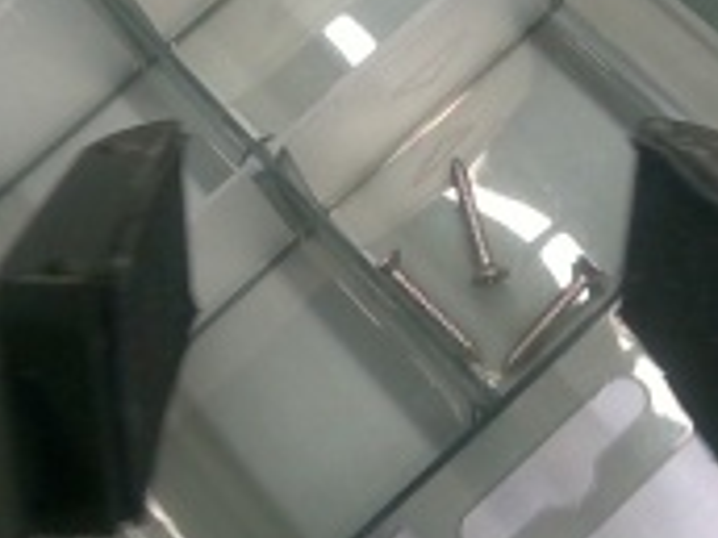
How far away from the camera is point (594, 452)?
0.127 meters

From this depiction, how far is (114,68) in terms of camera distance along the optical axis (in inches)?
6.76

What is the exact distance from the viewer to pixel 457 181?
168 millimetres

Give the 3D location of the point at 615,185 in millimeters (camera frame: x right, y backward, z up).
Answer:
(47, -165, 15)

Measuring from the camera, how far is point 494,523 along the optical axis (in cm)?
12.6

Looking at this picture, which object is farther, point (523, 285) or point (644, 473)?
point (523, 285)

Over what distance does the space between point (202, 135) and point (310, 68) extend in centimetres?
2.5

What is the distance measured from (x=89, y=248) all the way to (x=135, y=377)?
1.2 cm

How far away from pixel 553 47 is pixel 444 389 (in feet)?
0.222

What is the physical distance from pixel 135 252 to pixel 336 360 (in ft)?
0.296

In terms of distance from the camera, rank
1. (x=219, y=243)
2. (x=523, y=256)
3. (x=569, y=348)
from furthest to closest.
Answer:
(x=523, y=256), (x=219, y=243), (x=569, y=348)

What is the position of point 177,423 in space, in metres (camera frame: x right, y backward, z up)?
(-0.033, -0.166, -0.028)

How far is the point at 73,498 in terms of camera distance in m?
0.077

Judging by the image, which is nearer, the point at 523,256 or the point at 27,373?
the point at 27,373

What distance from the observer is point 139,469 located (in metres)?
0.080

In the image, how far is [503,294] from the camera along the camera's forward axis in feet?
0.537

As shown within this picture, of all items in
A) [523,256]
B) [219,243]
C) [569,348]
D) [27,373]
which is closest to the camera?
[27,373]

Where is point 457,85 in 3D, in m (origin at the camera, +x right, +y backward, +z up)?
(0.018, -0.166, 0.034)

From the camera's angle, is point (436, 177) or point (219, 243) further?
point (436, 177)

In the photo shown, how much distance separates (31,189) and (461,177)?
8.4 centimetres

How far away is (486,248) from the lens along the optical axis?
0.165m

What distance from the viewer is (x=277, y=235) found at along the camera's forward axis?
6.29 inches
